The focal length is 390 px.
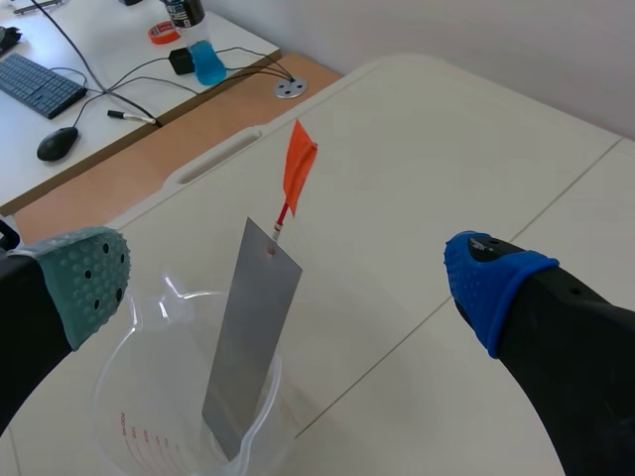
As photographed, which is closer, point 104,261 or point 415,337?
point 104,261

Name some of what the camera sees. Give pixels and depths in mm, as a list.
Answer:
- keyboard (40, 83): 983 mm
- mouse (56, 144): 806 mm
- metal plate (253, 338): 184 mm

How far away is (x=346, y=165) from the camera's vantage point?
0.369m

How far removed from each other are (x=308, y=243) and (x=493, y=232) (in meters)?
0.147

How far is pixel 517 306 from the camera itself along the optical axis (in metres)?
0.087

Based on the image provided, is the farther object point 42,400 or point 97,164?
point 97,164

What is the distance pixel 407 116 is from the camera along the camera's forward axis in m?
0.395

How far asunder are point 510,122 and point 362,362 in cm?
26.8

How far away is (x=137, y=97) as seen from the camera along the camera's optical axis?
89.8 cm

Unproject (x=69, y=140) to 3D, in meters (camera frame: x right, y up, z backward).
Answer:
(-0.543, 0.206, -0.823)

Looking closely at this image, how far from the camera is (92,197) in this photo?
73.3 cm

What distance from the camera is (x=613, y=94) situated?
44.1cm

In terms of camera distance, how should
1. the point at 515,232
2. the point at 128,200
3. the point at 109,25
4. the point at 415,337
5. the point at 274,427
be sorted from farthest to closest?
the point at 109,25 > the point at 128,200 > the point at 515,232 > the point at 415,337 > the point at 274,427

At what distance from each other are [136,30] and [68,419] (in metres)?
1.184

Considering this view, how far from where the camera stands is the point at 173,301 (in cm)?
30.9

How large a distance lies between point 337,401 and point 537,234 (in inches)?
7.61

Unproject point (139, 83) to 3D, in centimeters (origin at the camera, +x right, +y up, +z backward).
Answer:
(-44.6, 37.0, -93.4)

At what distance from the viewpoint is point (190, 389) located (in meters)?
0.267
